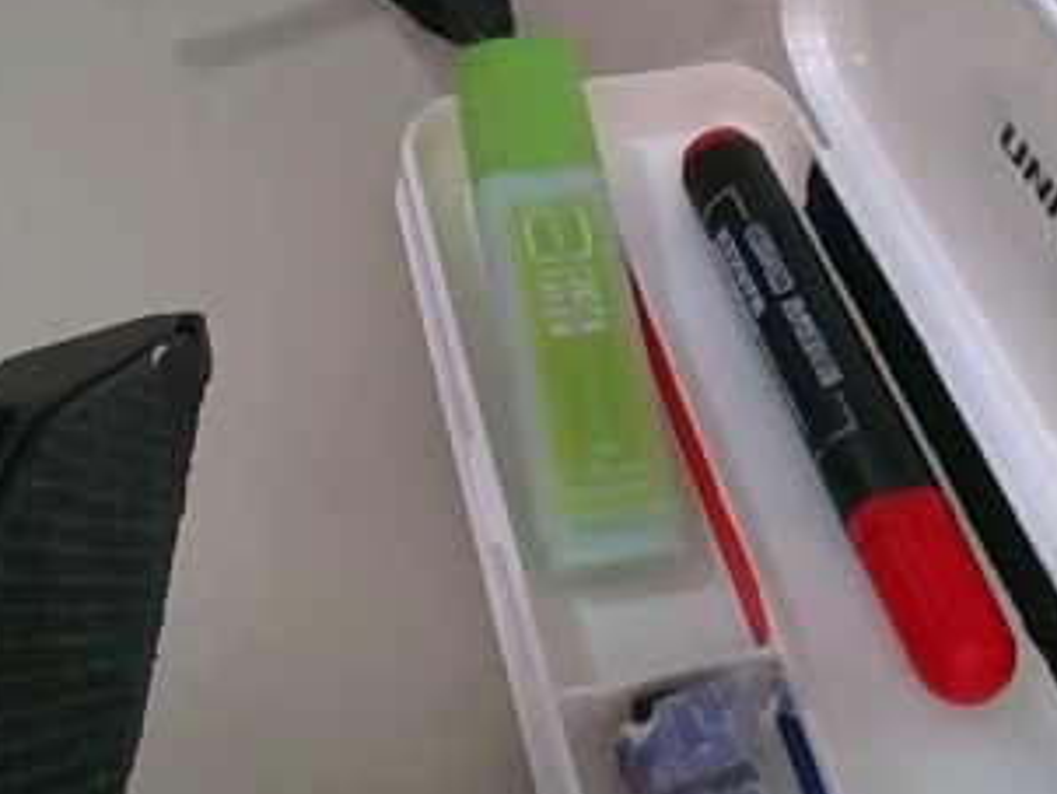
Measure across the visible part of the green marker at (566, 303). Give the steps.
Physical size: about 2.5 cm
Edge pixels: (497, 317), (628, 292)
Size in pixels = sqrt((628 - 497)^2 + (317 - 292)^2) = 133 px
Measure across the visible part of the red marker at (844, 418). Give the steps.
Physical size: about 1.8 cm
Edge pixels: (803, 439), (891, 395)
Size in pixels = sqrt((891 - 803)^2 + (439 - 395)^2) = 98 px
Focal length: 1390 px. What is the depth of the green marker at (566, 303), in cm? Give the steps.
Depth = focal length * physical size / size in pixels = 1390 * 2.5 / 133 = 26.1 cm
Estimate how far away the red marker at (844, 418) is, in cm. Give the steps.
Depth = focal length * physical size / size in pixels = 1390 * 1.8 / 98 = 25.5 cm
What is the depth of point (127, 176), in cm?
30.4
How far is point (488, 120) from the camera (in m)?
0.274
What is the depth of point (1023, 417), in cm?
25.3
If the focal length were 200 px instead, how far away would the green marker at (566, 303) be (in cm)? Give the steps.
Depth = focal length * physical size / size in pixels = 200 * 2.5 / 133 = 3.8 cm
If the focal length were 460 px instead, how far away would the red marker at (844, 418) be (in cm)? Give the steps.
Depth = focal length * physical size / size in pixels = 460 * 1.8 / 98 = 8.4 cm
